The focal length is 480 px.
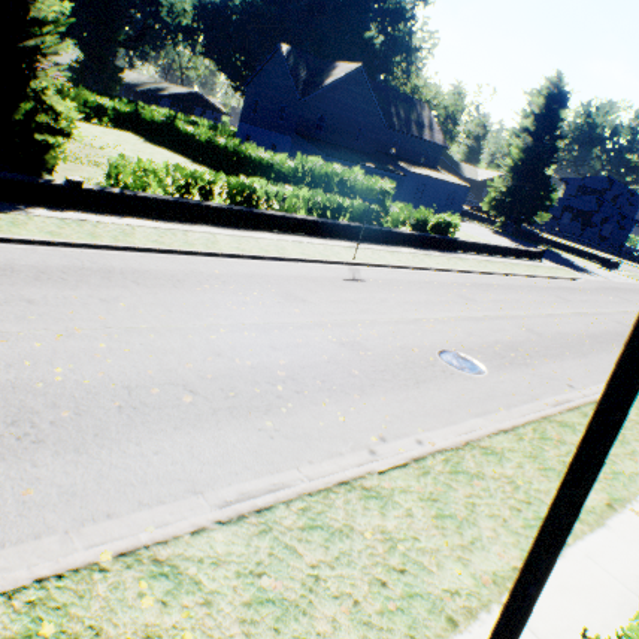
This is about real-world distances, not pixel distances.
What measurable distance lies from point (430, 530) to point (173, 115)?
6230 cm

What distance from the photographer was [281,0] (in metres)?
49.2

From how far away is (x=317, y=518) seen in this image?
5.67 meters

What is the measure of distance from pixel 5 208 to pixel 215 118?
65028 millimetres

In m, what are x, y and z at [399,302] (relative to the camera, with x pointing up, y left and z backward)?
(0.61, -2.44, -14.77)

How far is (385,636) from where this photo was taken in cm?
465

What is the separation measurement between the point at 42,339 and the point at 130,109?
138 feet

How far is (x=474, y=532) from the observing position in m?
6.21

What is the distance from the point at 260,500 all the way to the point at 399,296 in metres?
10.6

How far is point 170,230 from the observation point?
1483 centimetres

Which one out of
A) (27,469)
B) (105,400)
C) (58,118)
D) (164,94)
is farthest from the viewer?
(164,94)

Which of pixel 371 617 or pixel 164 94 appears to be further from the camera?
pixel 164 94

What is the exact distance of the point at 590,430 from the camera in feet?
12.6

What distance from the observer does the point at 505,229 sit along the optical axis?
50.4m

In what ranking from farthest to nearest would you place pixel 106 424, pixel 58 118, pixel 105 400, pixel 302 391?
pixel 58 118, pixel 302 391, pixel 105 400, pixel 106 424

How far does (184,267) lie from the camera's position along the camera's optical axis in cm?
1233

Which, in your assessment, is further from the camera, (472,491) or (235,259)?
(235,259)

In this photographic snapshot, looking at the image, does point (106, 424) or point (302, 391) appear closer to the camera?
point (106, 424)

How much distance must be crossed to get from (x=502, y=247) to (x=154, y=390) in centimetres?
2723

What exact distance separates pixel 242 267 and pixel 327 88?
106ft

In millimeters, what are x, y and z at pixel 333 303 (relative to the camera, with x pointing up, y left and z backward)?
(495, -371, -12932)

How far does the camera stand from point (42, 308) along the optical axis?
27.5ft

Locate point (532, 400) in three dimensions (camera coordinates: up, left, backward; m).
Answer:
(-1.67, -4.58, -10.68)
